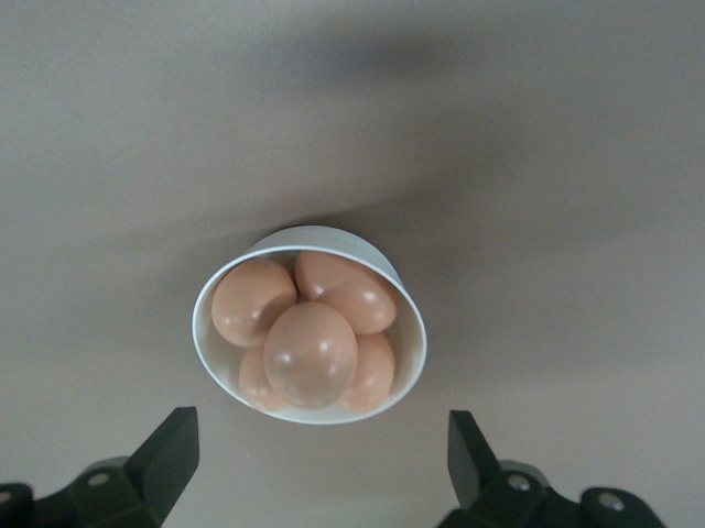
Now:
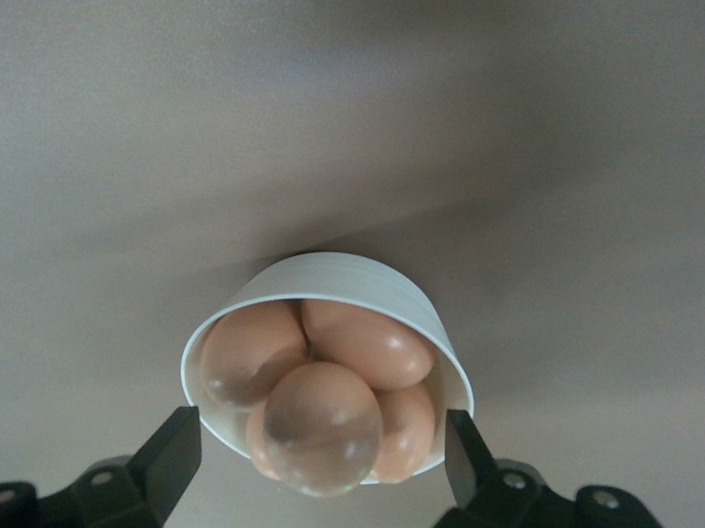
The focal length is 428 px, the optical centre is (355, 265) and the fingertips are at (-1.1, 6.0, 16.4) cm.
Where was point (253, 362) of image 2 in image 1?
[257, 303]
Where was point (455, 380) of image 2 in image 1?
[413, 332]
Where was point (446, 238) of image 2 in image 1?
[407, 220]
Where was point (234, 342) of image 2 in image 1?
[240, 288]
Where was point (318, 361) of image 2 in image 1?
[309, 301]
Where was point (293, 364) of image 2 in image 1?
[288, 306]
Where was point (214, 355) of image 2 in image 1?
[224, 299]
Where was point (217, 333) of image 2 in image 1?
[227, 282]
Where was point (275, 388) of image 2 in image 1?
[273, 325]
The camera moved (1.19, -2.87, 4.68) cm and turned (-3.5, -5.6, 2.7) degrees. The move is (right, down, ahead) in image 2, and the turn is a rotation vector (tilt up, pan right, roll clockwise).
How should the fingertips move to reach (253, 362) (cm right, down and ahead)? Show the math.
In image 1: (257, 303)
Lens distortion: small
Without the rotation = (257, 303) rotated by (3.5, 5.6, -2.7) degrees = (302, 280)
Parallax in y = 280 - 362 = -82 px
Pixels from centre = 280 - 265 = 15 px
Depth = (focal length · move down - pixels from centre · move ahead) / parallax = (428 · (-2.87) - 15 · 4.68) / (-82) = (-1228.36 - 70.2) / (-82) = -1298.56 / (-82) = 15.8 cm
Right of the camera = (x - centre x) · depth / focal length = (253 - 355) · 15.8 / 428 = -3.8 cm
Down from the camera = (y - centre y) · depth / focal length = (362 - 265) · 15.8 / 428 = 3.6 cm
Offset = (right, down, depth) - fingertips = (-3.8, 3.6, 15.8) - (-1.1, 6.0, 16.4) = (-2.7, -2.4, -0.6) cm
Between the fingers? no
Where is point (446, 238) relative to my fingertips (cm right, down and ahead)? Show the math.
In image 1: (407, 220)
Lens distortion: small
Without the rotation = (407, 220) rotated by (3.5, 5.6, -2.7) degrees = (448, 189)
Parallax in y = 189 - 238 = -49 px
Pixels from centre = 189 - 265 = -76 px
Depth = (focal length · move down - pixels from centre · move ahead) / parallax = (428 · (-2.87) - (-76) · 4.68) / (-49) = (-1228.36 - (-355.68)) / (-49) = -872.68 / (-49) = 17.8 cm
Right of the camera = (x - centre x) · depth / focal length = (446 - 355) · 17.8 / 428 = 3.8 cm
Down from the camera = (y - centre y) · depth / focal length = (238 - 265) · 17.8 / 428 = -1.1 cm
Offset = (right, down, depth) - fingertips = (3.8, -1.1, 17.8) - (-1.1, 6.0, 16.4) = (4.9, -7.1, 1.4) cm
Between the fingers? no
